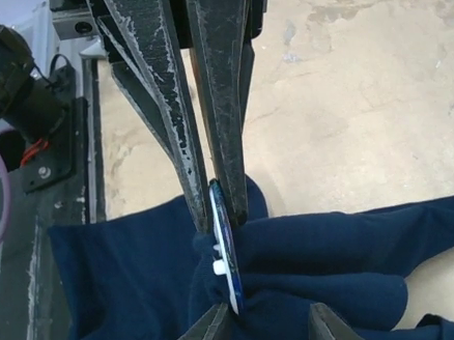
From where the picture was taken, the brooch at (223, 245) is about 13.6 cm away.
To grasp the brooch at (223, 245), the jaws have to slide left.
